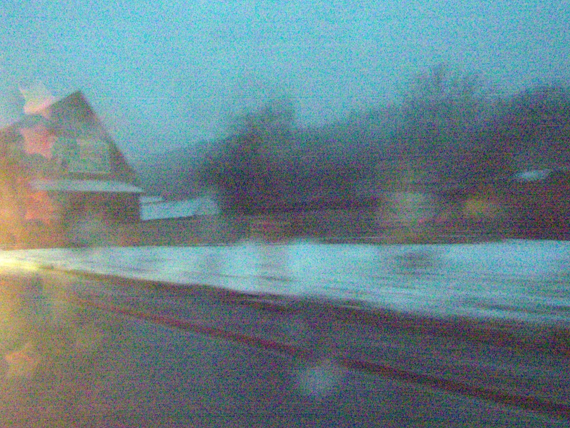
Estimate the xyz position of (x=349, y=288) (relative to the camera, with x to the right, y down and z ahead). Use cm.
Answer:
(106, 120, 733)

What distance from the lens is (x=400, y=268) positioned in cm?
893

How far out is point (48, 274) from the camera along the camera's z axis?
36.9 feet

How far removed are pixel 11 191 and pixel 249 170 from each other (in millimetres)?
17819

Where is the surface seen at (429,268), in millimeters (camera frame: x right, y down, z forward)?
(2922, 1077, 9210)

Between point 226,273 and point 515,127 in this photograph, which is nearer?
point 226,273

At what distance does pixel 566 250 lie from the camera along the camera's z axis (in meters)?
12.2

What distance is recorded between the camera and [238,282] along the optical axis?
27.0 feet

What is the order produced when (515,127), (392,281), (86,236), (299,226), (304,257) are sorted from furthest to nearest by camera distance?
(515,127)
(86,236)
(299,226)
(304,257)
(392,281)

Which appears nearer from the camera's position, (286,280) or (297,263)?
(286,280)

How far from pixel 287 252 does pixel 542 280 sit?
7943 mm

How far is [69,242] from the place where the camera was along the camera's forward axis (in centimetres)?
3001

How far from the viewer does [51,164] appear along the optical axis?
101ft

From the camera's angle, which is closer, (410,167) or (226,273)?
(410,167)

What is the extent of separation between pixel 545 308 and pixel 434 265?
365cm

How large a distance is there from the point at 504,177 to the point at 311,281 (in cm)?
2971

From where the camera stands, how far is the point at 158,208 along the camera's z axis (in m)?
61.1

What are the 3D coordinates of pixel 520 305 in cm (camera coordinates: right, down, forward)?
(300, 114, 592)

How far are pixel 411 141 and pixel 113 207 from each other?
97.8 ft

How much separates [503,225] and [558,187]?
21690 mm

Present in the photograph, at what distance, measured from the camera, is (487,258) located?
10428mm

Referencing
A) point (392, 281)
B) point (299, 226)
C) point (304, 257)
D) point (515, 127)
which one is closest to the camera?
point (392, 281)

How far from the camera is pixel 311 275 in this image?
8.48 m
